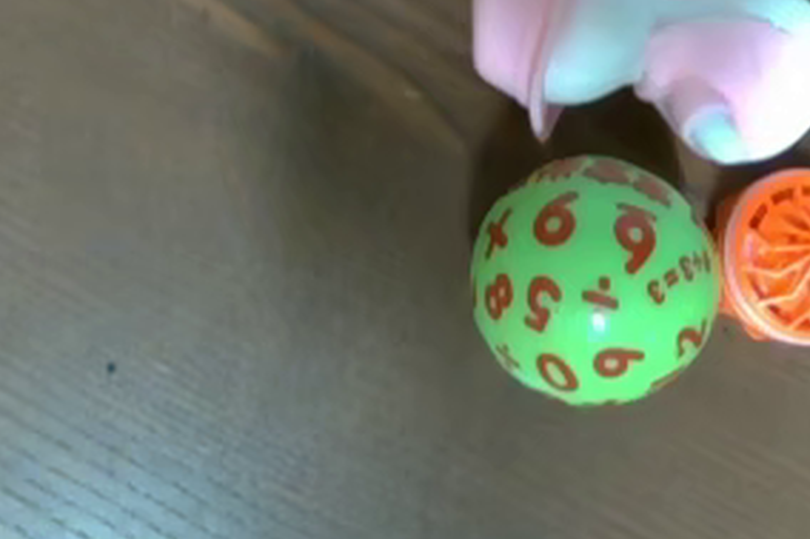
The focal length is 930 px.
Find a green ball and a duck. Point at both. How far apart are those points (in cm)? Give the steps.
Green ball: at (591, 272), depth ≈ 22.0 cm
Duck: at (720, 44), depth ≈ 25.0 cm
Offset across the image ≈ 7.2 cm
Depth offset = 25.0 - 22.0 = 3.0 cm
Distance = sqrt(offset across the image^2 + depth offset^2) = sqrt(7.2^2 + 3.0^2) = 7.8 cm
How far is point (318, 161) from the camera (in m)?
0.280
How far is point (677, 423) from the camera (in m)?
0.286
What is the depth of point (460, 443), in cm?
27.6
